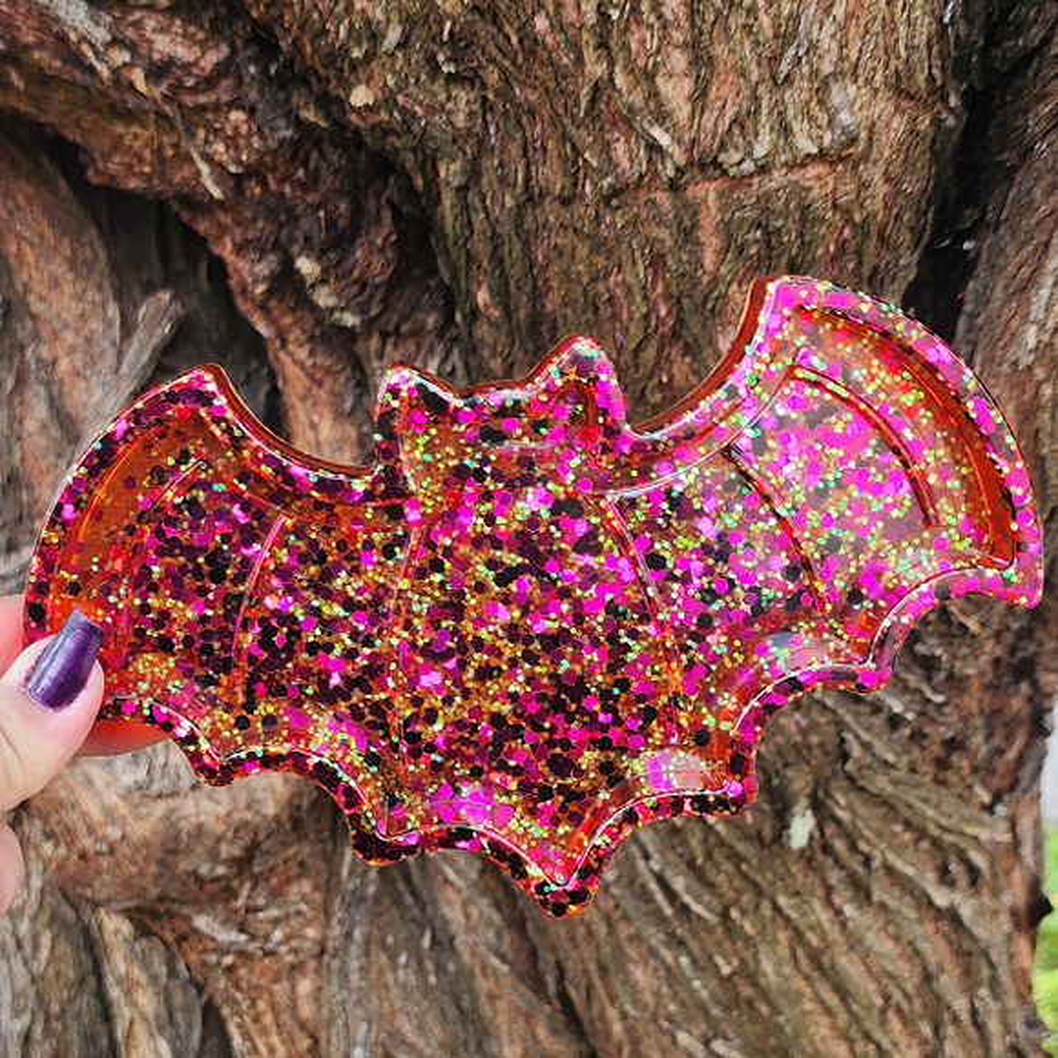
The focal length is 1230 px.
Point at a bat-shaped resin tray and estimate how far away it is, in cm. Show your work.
Position in the image: (537, 577)
Opposite edges: (33, 635), (1033, 504)
Size in the image = sqrt((1033 - 33)**2 + (635 - 504)**2) = 1009 px
Physical size ~ 19.0 cm
Depth = focal length * physical size / size in the image = 1230 * 19.0 / 1009 = 23.2 cm
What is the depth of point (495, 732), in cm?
23.8
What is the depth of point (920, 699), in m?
0.275
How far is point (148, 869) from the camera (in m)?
0.287
